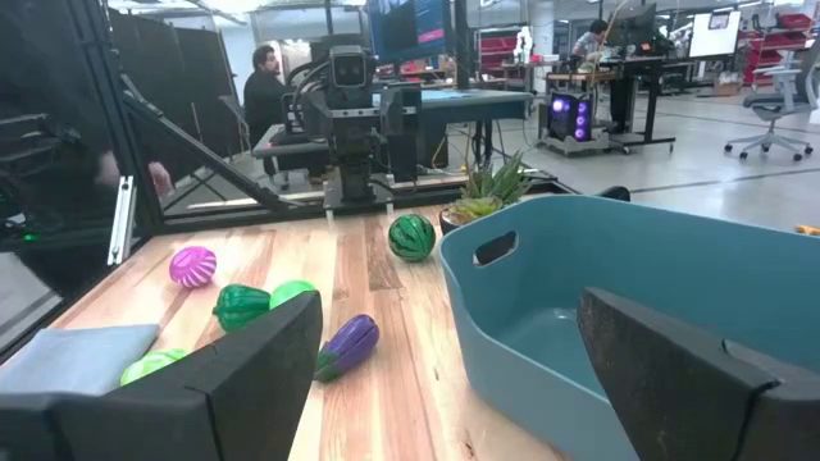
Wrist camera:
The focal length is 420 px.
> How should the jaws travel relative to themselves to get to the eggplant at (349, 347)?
left by 2.5 in; down by 6.3 in; forward by 8.0 in
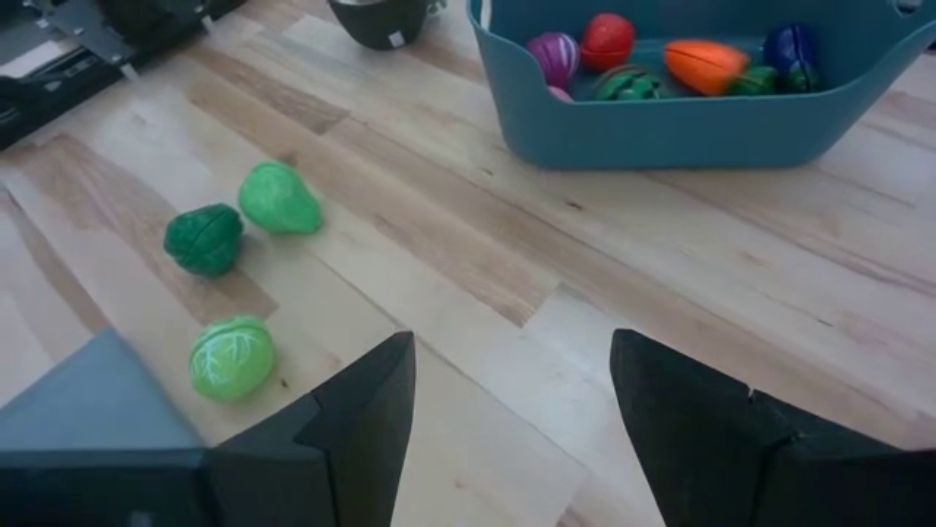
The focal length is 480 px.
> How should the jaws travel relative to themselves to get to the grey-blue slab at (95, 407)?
left by 9.7 in; down by 5.1 in; forward by 5.8 in
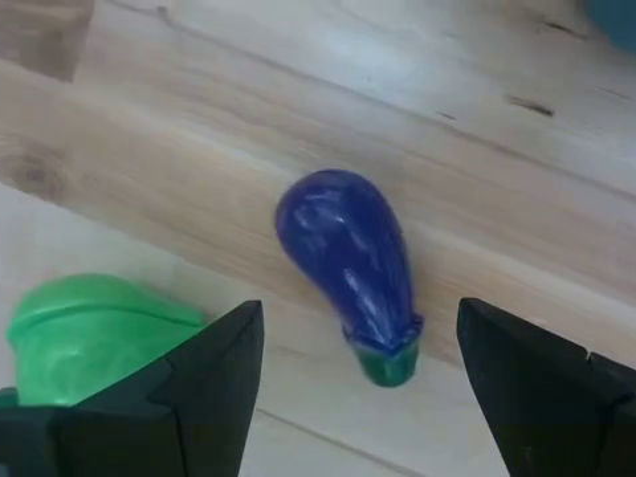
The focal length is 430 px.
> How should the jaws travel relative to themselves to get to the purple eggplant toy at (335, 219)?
left by 0.2 in; up by 0.7 in; forward by 0.9 in
